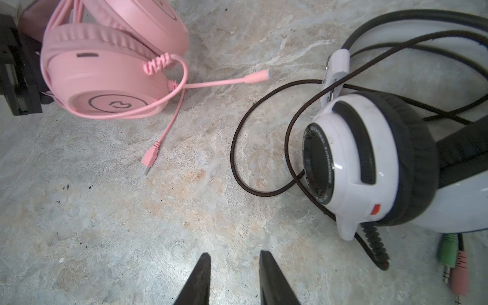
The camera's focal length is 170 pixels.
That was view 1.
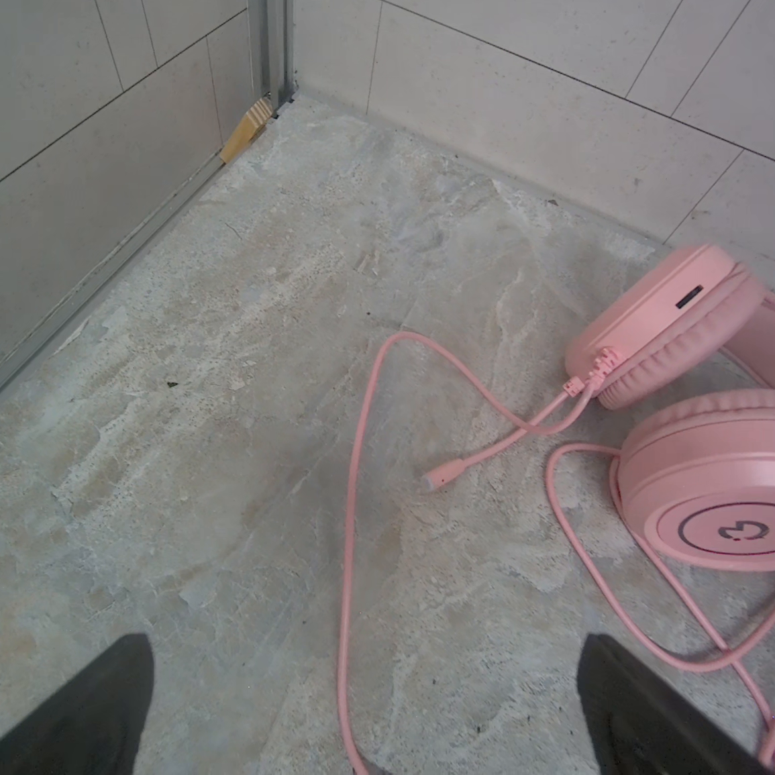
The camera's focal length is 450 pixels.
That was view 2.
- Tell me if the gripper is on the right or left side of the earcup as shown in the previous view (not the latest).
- Left
